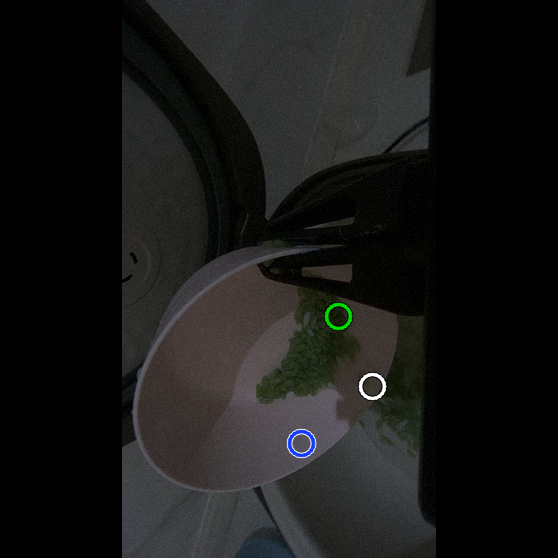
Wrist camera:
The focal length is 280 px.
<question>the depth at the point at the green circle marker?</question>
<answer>Around 178 mm.</answer>
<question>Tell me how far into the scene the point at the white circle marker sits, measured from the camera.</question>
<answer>Around 177 mm.</answer>
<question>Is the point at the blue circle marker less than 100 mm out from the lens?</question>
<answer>no</answer>
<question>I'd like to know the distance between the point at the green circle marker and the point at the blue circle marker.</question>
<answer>It's about 80 mm.</answer>
